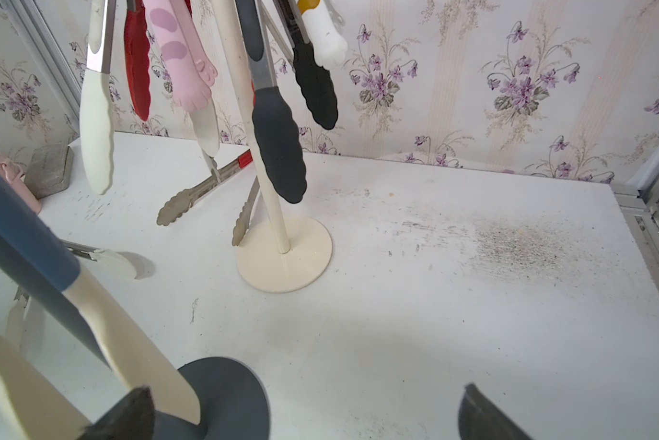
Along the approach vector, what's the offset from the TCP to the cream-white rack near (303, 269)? About 30.4 cm.
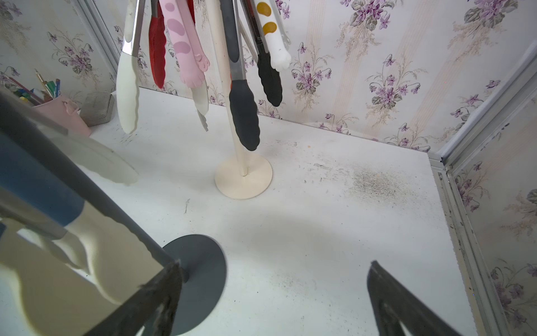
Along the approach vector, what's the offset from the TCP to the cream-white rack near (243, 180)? About 32.4 cm.
